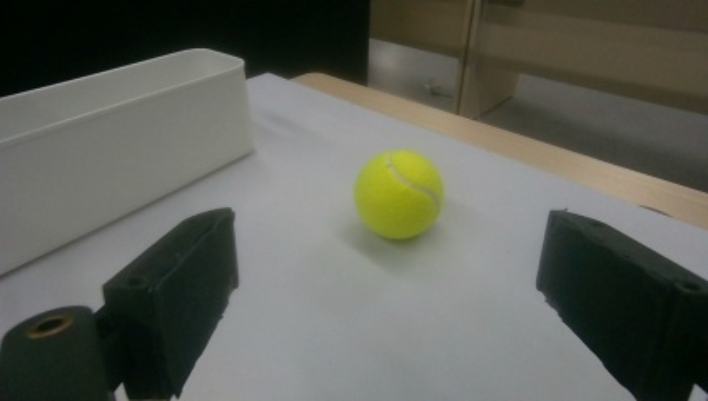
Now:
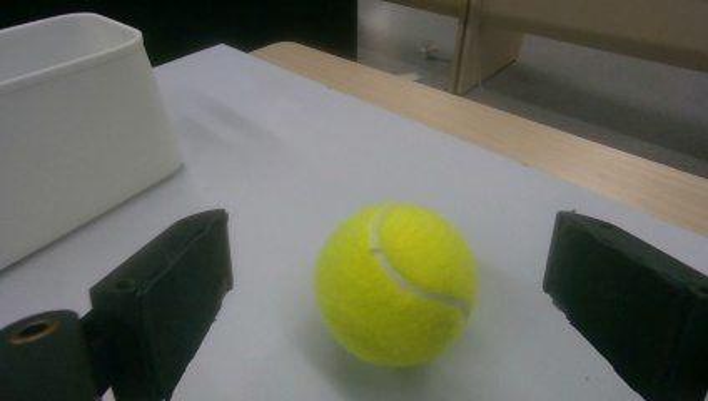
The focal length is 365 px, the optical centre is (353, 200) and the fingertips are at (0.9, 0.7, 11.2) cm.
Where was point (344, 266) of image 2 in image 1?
[372, 175]
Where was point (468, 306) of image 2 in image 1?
[437, 199]
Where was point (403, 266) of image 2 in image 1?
[403, 172]
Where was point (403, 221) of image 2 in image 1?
[403, 154]
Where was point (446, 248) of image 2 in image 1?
[426, 167]
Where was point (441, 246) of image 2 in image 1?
[423, 166]
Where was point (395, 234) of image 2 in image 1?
[399, 158]
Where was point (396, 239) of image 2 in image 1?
[399, 160]
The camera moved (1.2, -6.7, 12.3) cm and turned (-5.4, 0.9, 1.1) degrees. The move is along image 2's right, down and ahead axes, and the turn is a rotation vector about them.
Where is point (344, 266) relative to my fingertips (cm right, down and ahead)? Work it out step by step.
In image 1: (372, 175)
Lens distortion: small
Without the rotation = (372, 175) rotated by (5.4, -0.9, -1.1) degrees = (366, 140)
Disparity in y = 140 - 266 = -126 px
Pixels from centre = 140 - 200 = -60 px
Depth = (focal length · move down - pixels from centre · move ahead) / disparity = (365 · (-6.7) - (-60) · 12.3) / (-126) = (-2445.5 - (-738)) / (-126) = -1707.5 / (-126) = 13.6 cm
Right of the camera = (x - centre x) · depth / focal length = (344 - 353) · 13.6 / 365 = -0.3 cm
Down from the camera = (y - centre y) · depth / focal length = (266 - 200) · 13.6 / 365 = 2.5 cm
From the fingertips = (right, down, depth) - fingertips = (-0.3, 2.5, 13.6) - (0.9, 0.7, 11.2) = (-1.2, 1.8, 2.4) cm
Between the fingers? no
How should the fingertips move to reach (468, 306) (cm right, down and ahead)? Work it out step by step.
In image 1: (437, 199)
Lens distortion: small
Without the rotation = (437, 199) rotated by (5.4, -0.9, -1.1) degrees = (431, 163)
Disparity in y = 163 - 306 = -143 px
Pixels from centre = 163 - 200 = -37 px
Depth = (focal length · move down - pixels from centre · move ahead) / disparity = (365 · (-6.7) - (-37) · 12.3) / (-143) = (-2445.5 - (-455.1)) / (-143) = -1990.4 / (-143) = 13.9 cm
Right of the camera = (x - centre x) · depth / focal length = (468 - 353) · 13.9 / 365 = 4.4 cm
Down from the camera = (y - centre y) · depth / focal length = (306 - 200) · 13.9 / 365 = 4.0 cm
From the fingertips = (right, down, depth) - fingertips = (4.4, 4.0, 13.9) - (0.9, 0.7, 11.2) = (3.5, 3.3, 2.7) cm
Between the fingers? no
